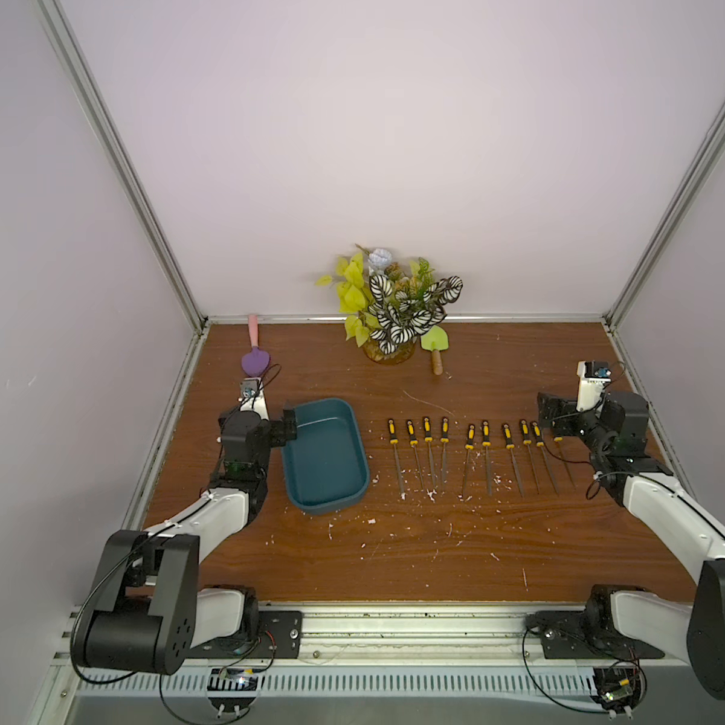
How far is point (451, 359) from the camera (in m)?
1.147
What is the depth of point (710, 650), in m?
0.425
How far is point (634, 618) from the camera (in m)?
0.599
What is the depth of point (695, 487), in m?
0.971
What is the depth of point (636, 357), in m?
1.205
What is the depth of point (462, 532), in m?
0.863
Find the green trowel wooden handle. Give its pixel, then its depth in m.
(437, 341), 1.193 m
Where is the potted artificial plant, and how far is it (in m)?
(386, 306), 0.901 m
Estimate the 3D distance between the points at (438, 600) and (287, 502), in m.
0.329
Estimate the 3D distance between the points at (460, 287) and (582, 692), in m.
0.768
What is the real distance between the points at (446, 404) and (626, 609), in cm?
54.0
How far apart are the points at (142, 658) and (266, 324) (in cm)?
91.9
